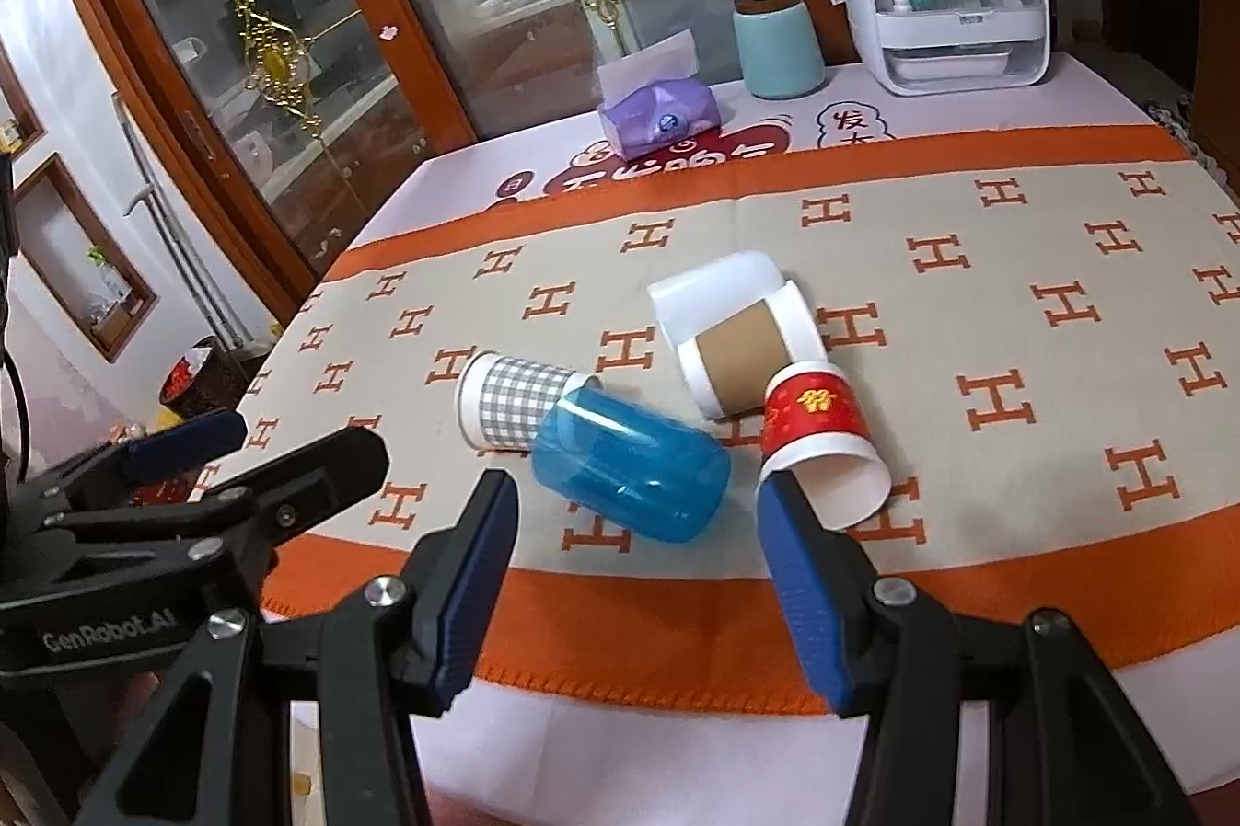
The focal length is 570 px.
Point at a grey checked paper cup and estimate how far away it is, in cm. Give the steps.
Pixel: (516, 402)
Opposite edges: (512, 451), (531, 361)
Size in the image = sqrt((531 - 512)^2 + (451 - 361)^2) = 92 px
Physical size: about 6.2 cm
Depth = focal length * physical size / size in the image = 570 * 6.2 / 92 = 38.4 cm
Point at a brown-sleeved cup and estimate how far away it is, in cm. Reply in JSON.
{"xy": [747, 351], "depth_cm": 32.8}
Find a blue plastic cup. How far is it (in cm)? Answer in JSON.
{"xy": [631, 471], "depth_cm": 29.6}
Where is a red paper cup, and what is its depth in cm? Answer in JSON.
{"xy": [820, 439], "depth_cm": 25.6}
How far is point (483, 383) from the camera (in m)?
0.362
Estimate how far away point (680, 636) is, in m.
0.270
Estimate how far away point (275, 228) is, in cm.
119.6
